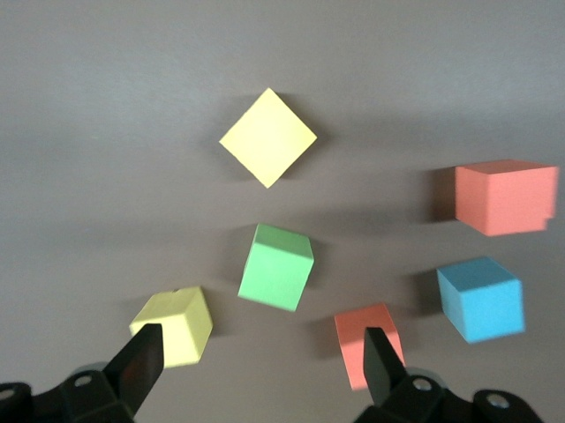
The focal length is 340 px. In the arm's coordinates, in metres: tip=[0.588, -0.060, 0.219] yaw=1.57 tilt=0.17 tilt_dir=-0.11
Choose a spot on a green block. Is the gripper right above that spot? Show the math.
Green block: at (279, 263)
Where the gripper would land: (279, 220)
Error right in the image: about 0.001 m
Error up in the image: about -0.028 m
Image right, in the arm's axes = (cos(yaw), sin(yaw)) = (cos(1.57), sin(1.57)) = (0.001, 1.000)
Image up, in the arm's axes = (-sin(yaw), cos(yaw)) = (-1.000, 0.001)
Move = error right * image right + error up * image up = 0.001 * (0.001, 1.000) + (-0.028) * (-1.000, 0.001) = (0.028, 0.001) m
New position = tip + move = (0.588, -0.060) + (0.028, 0.001) = (0.616, -0.059) m
Length of the move = sqrt(0.028^2 + 0.001^2) = 0.028 m
Lined up (within 0.02 m)? 0.028 >= 0.02, so no
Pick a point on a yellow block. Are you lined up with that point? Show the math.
Yellow block: at (269, 137)
Where the gripper would land: (279, 220)
Error right in the image: about -0.004 m
Error up in the image: about 0.093 m
Image right, in the arm's axes = (cos(yaw), sin(yaw)) = (cos(1.57), sin(1.57)) = (0.001, 1.000)
Image up, in the arm's axes = (-sin(yaw), cos(yaw)) = (-1.000, 0.001)
Move = error right * image right + error up * image up = -0.004 * (0.001, 1.000) + 0.093 * (-1.000, 0.001) = (-0.093, -0.004) m
New position = tip + move = (0.588, -0.060) + (-0.093, -0.004) = (0.495, -0.064) m
Length of the move = sqrt((-0.093)^2 + (-0.004)^2) = 0.093 m
Lined up (within 0.02 m)? 0.093 >= 0.02, so no
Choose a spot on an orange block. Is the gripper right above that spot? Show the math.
Orange block: at (351, 323)
Where the gripper would land: (279, 220)
Error right in the image: about 0.080 m
Error up in the image: about -0.119 m
Image right, in the arm's axes = (cos(yaw), sin(yaw)) = (cos(1.57), sin(1.57)) = (0.001, 1.000)
Image up, in the arm's axes = (-sin(yaw), cos(yaw)) = (-1.000, 0.001)
Move = error right * image right + error up * image up = 0.080 * (0.001, 1.000) + (-0.119) * (-1.000, 0.001) = (0.119, 0.080) m
New position = tip + move = (0.588, -0.060) + (0.119, 0.080) = (0.707, 0.020) m
Length of the move = sqrt(0.119^2 + 0.080^2) = 0.143 m
Lined up (within 0.02 m)? 0.143 >= 0.02, so no
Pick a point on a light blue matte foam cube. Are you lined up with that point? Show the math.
Light blue matte foam cube: at (481, 293)
Where the gripper would land: (279, 220)
Error right in the image: about 0.204 m
Error up in the image: about -0.065 m
Image right, in the arm's axes = (cos(yaw), sin(yaw)) = (cos(1.57), sin(1.57)) = (0.001, 1.000)
Image up, in the arm's axes = (-sin(yaw), cos(yaw)) = (-1.000, 0.001)
Move = error right * image right + error up * image up = 0.204 * (0.001, 1.000) + (-0.065) * (-1.000, 0.001) = (0.065, 0.204) m
New position = tip + move = (0.588, -0.060) + (0.065, 0.204) = (0.653, 0.144) m
Length of the move = sqrt(0.065^2 + 0.204^2) = 0.214 m
Lined up (within 0.02 m)? 0.214 >= 0.02, so no
